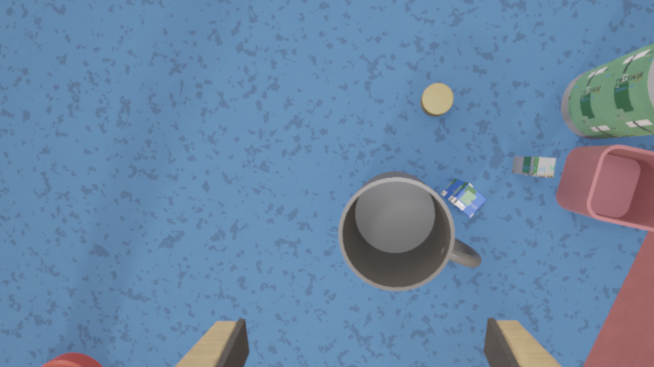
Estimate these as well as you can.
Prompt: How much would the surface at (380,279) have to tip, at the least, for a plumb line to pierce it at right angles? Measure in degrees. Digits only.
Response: 90

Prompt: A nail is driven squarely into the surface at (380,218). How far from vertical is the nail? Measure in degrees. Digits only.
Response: 0

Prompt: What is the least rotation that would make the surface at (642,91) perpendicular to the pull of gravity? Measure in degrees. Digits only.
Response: 90

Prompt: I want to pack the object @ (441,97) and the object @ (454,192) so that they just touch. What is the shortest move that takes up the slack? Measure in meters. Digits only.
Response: 0.06

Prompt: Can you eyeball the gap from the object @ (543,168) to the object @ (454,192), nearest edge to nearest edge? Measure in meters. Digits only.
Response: 0.04

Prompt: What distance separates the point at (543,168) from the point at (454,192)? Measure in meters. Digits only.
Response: 0.08

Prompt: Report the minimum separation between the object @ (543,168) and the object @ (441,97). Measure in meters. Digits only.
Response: 0.08

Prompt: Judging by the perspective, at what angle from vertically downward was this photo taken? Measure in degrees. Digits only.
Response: 11

